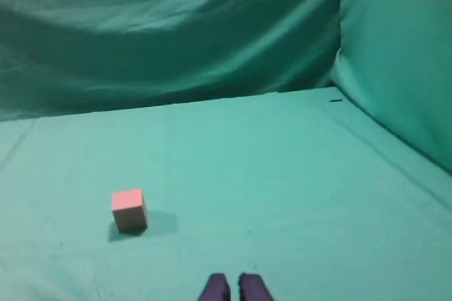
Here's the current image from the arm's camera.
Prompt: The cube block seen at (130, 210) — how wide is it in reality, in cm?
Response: 3.1 centimetres

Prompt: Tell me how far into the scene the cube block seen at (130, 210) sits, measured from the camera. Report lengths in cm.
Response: 38.7 centimetres

